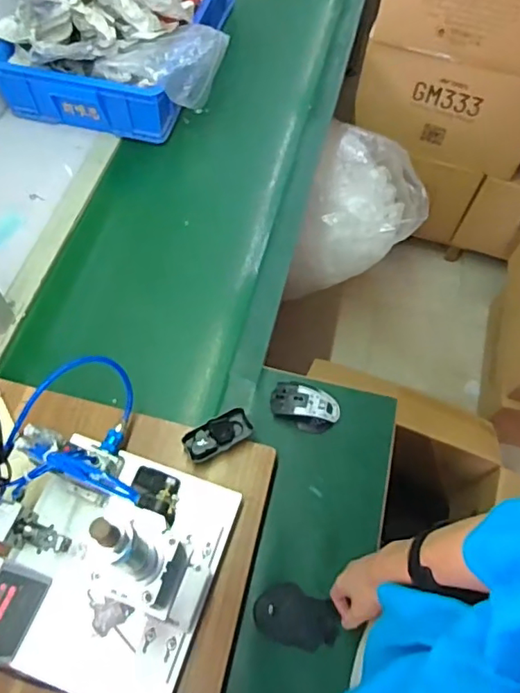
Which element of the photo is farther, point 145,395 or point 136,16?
point 136,16

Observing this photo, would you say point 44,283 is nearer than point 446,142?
Yes

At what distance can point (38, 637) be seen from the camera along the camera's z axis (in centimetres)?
73.9

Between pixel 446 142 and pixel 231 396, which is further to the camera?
pixel 446 142

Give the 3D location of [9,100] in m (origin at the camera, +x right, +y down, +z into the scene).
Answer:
(-0.575, -0.566, 1.238)

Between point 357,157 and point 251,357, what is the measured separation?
727 mm

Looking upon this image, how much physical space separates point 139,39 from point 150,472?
36.56 inches

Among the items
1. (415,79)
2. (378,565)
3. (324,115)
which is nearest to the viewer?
(378,565)

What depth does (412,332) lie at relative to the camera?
199.9cm

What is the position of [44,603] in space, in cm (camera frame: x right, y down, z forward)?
(-29.0, 34.4, 75.4)

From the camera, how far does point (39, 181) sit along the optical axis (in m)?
1.196

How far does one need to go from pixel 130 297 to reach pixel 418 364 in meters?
1.221

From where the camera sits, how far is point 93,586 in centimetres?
77.1

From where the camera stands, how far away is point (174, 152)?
1.246 metres

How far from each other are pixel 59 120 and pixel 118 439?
82.4 cm

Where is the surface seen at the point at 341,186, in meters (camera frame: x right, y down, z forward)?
(0.213, -0.422, 1.431)

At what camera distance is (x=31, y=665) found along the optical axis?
72.7 cm

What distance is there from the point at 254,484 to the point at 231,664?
24.1 cm

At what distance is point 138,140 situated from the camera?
125.2 centimetres

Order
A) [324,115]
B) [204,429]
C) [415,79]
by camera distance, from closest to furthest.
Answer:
[204,429] → [324,115] → [415,79]

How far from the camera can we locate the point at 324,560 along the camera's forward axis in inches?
33.55

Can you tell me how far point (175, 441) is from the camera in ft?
2.920

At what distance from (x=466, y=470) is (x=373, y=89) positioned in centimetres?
105.8
